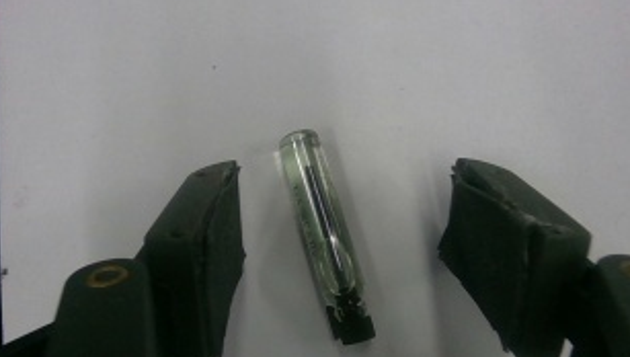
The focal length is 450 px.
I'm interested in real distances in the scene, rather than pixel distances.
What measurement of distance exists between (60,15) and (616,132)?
160 millimetres

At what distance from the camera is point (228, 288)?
0.269 ft

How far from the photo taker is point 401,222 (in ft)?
0.359

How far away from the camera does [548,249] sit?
2.69 inches

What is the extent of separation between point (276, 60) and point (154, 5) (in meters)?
0.043

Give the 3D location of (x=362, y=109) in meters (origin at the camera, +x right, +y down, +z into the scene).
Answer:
(0.012, -0.018, 0.118)

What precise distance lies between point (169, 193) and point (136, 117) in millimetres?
25

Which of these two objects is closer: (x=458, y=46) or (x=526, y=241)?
(x=526, y=241)

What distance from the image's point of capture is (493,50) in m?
0.117

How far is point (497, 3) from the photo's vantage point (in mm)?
120

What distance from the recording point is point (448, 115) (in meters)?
0.114

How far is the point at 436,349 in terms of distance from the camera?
10.1cm

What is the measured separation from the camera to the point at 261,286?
110 mm

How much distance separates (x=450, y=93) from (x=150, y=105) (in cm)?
8.2

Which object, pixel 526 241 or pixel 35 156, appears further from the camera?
pixel 35 156

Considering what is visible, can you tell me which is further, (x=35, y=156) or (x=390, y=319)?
(x=35, y=156)

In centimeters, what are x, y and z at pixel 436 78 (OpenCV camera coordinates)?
(3.1, -2.6, 11.7)
